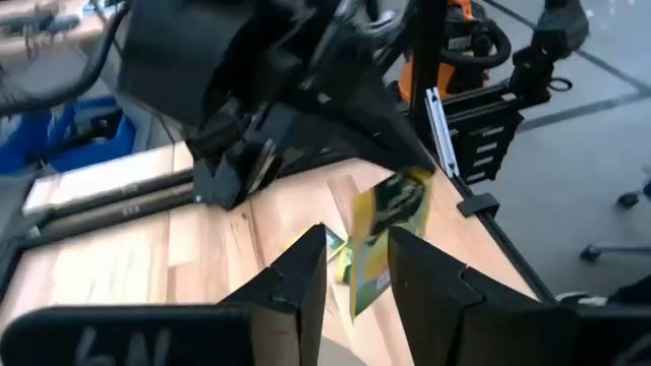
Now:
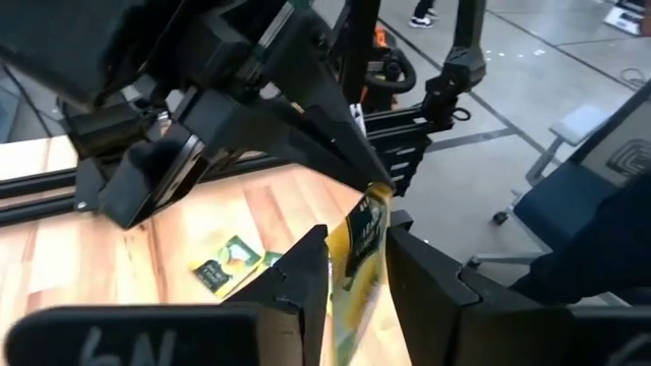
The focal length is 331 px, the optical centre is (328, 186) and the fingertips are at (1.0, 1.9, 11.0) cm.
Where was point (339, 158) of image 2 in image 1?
[384, 149]
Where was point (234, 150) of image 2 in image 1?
[300, 148]
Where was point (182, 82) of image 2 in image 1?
[257, 100]
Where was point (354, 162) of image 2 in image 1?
[396, 154]
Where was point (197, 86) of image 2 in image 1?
[267, 102]
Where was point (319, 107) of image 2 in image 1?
[361, 108]
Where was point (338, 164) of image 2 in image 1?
[384, 154]
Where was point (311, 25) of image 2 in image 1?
[349, 43]
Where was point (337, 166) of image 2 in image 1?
[381, 158]
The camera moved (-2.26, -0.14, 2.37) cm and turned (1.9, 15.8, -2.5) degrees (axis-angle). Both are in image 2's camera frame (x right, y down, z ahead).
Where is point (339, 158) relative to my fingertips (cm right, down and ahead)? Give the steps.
Same point in image 1: (384, 149)
Lens distortion: small
With the camera's turn undone = (384, 149) rotated by (-1.9, -15.8, 2.5) degrees = (293, 161)
Parallax in x = 293 − 339 = -46 px
Pixels from centre = 293 − 328 = -35 px
Depth = (focal length × move right − pixels from centre × move ahead) / parallax = (331 × (-2.26) − (-35) × 2.37) / (-46) = (-748.06 − (-82.95)) / (-46) = -665.11 / (-46) = 14.5 cm
Right of the camera = (x − centre x) × depth / focal length = (339 − 328) × 14.5 / 331 = 0.5 cm
Down from the camera = (y − centre y) × depth / focal length = (158 − 186) × 14.5 / 331 = -1.2 cm
From the fingertips = (right, down, depth) − fingertips = (0.5, -1.2, 14.5) − (1.0, 1.9, 11.0) = (-0.5, -3.1, 3.5) cm
Between the fingers? no
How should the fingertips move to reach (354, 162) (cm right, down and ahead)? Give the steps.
Same point in image 1: (396, 154)
Lens distortion: small
With the camera's turn undone = (396, 154) rotated by (-1.9, -15.8, 2.5) degrees = (305, 167)
Parallax in x = 305 − 354 = -49 px
Pixels from centre = 305 − 328 = -23 px
Depth = (focal length × move right − pixels from centre × move ahead) / parallax = (331 × (-2.26) − (-23) × 2.37) / (-49) = (-748.06 − (-54.51)) / (-49) = -693.55 / (-49) = 14.2 cm
Right of the camera = (x − centre x) × depth / focal length = (354 − 328) × 14.2 / 331 = 1.1 cm
Down from the camera = (y − centre y) × depth / focal length = (162 − 186) × 14.2 / 331 = -1.0 cm
From the fingertips = (right, down, depth) − fingertips = (1.1, -1.0, 14.2) − (1.0, 1.9, 11.0) = (0.1, -2.9, 3.2) cm
Between the fingers? no
